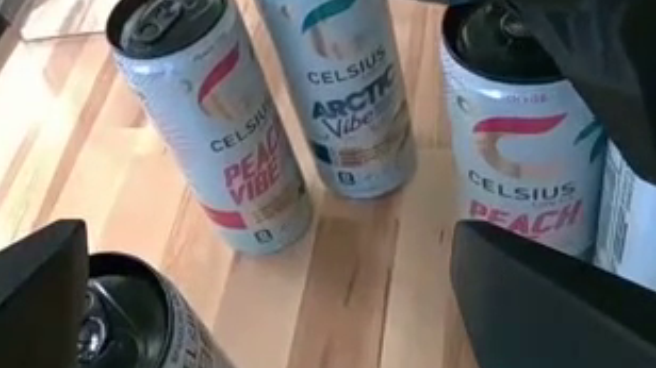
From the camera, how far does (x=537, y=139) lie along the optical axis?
232 mm

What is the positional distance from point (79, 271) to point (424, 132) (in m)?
0.328

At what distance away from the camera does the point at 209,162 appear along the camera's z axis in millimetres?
312

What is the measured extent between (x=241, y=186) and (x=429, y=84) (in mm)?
157

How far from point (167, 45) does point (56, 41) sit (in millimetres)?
327

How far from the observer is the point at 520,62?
22.1cm

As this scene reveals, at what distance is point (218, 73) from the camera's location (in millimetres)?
277

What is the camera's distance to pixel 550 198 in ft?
0.845

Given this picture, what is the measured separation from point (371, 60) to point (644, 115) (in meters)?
0.148

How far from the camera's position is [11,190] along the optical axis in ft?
1.486

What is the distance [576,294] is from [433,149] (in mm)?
320

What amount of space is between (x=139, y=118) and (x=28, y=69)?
0.446 ft

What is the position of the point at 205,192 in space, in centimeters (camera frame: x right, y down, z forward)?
(-6.1, 0.4, 33.4)

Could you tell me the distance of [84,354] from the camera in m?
0.189

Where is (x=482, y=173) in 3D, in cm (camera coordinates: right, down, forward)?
(5.3, -0.4, 25.6)

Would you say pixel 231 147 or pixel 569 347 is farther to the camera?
pixel 231 147

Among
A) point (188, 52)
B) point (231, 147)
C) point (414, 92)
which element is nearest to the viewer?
point (188, 52)

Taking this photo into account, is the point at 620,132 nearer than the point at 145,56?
Yes

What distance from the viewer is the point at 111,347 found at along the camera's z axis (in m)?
0.190

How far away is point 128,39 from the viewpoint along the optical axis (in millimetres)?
275

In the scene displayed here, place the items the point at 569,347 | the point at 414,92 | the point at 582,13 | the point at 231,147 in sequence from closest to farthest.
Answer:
the point at 569,347, the point at 582,13, the point at 231,147, the point at 414,92

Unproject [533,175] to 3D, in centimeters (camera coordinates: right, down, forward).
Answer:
(6.8, -0.4, 24.6)

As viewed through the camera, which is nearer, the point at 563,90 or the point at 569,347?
the point at 569,347
